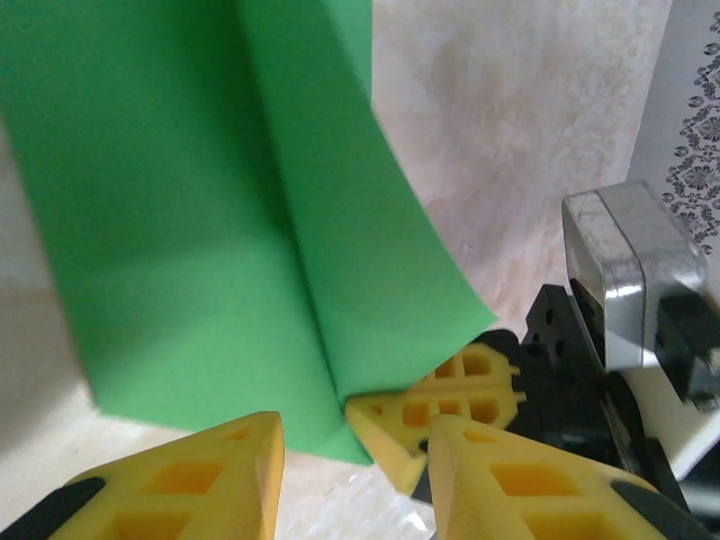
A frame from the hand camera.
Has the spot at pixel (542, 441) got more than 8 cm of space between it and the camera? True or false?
True.
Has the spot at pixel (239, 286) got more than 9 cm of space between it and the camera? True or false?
True.
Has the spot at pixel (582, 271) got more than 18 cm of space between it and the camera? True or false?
False.
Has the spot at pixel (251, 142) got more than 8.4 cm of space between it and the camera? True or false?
True.
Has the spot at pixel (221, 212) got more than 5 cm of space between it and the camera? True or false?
True.
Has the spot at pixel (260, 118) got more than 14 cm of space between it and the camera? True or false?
False.
